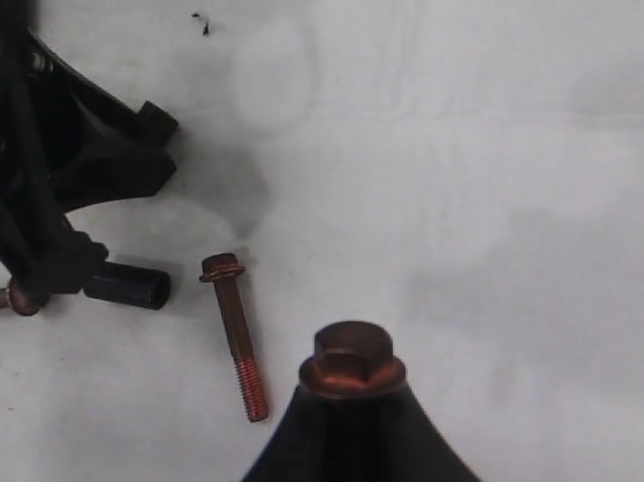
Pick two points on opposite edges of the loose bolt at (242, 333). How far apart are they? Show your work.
Physical size ≈ 7.3 cm
Opposite edges: (215, 256), (269, 410)
Size in the image = √((269 − 215)² + (410 − 256)²) = 163 px
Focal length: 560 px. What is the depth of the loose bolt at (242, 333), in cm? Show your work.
Distance = focal length × physical size / size in the image = 560 × 7.3 / 163 = 25.1 cm
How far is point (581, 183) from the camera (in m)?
0.25
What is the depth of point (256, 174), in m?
0.27
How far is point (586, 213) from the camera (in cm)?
24.8
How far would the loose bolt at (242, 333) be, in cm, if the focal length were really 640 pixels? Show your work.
Distance = focal length × physical size / size in the image = 640 × 7.3 / 163 = 28.7 cm
